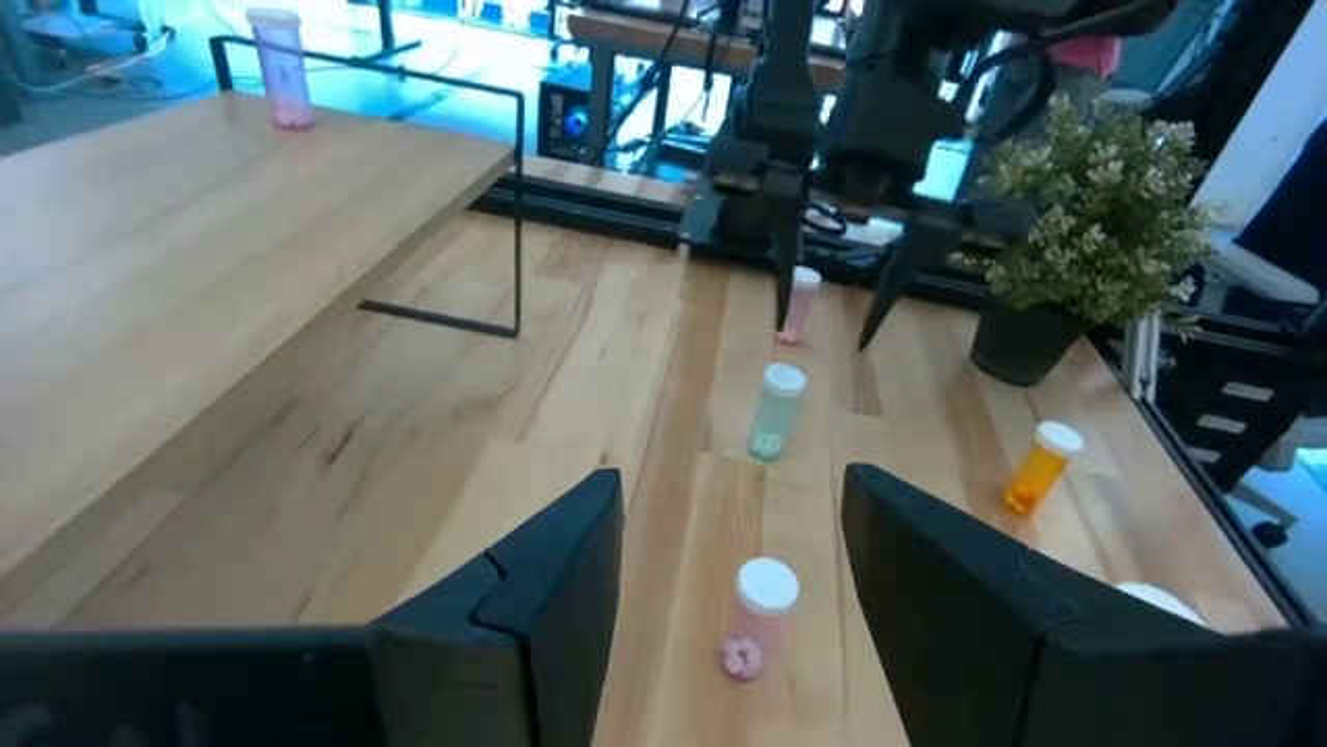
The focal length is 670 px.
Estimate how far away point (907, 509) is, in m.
0.09
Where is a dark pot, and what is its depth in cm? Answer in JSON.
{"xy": [1025, 339], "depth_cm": 54.5}
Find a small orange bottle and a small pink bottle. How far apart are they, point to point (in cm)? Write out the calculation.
Small orange bottle: pixel (1058, 443), depth ≈ 41.1 cm
Small pink bottle: pixel (768, 579), depth ≈ 29.1 cm
Gap in the image plane ≈ 20.2 cm
Depth gap = 41.1 - 29.1 = 12.0 cm
Total distance = √(gap in the image plane² + depth gap²) = √(20.2² + 12.0²) = 23.5 cm
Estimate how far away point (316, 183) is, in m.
0.34
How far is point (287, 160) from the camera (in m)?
0.36
